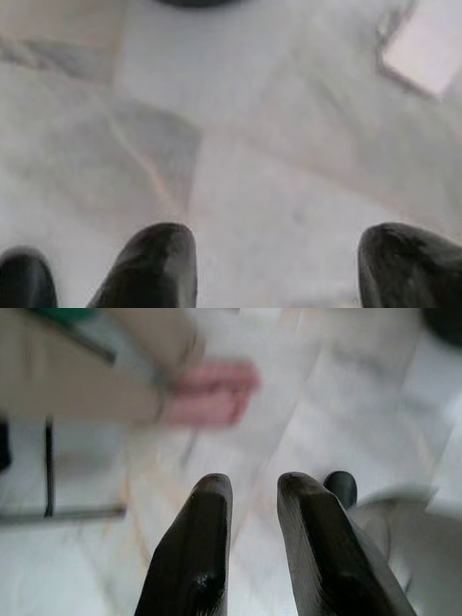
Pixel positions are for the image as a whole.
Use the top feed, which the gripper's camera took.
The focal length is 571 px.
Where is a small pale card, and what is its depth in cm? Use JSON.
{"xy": [430, 41], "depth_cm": 70.2}
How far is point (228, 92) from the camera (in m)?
0.72
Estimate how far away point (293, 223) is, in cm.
68.7
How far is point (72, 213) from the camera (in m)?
0.72
